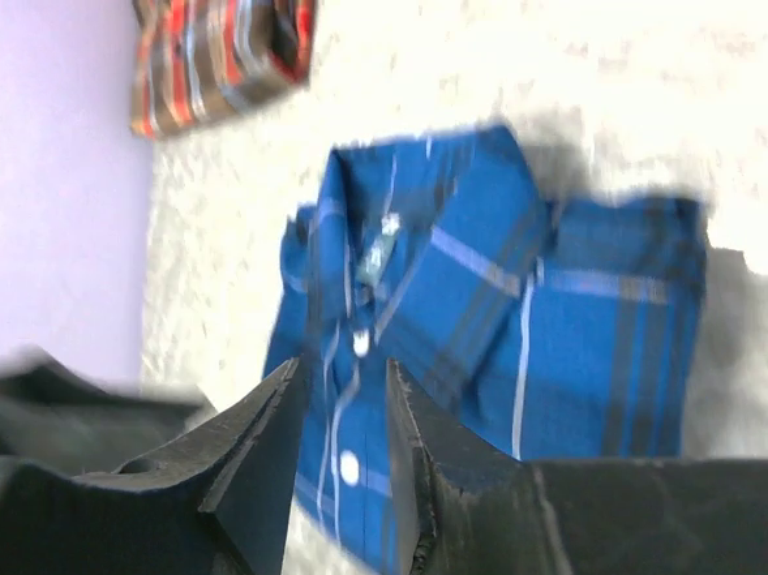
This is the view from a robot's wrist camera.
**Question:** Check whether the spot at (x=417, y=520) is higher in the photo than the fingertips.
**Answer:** no

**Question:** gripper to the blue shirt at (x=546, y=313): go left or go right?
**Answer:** right

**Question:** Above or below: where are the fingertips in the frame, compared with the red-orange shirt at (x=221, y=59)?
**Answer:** below

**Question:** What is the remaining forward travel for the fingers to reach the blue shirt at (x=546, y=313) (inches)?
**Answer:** approx. 2.0 in

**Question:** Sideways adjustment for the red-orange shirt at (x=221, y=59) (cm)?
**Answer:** left 11.5 cm

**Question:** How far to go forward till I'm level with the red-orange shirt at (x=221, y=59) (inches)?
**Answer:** approx. 13.9 in

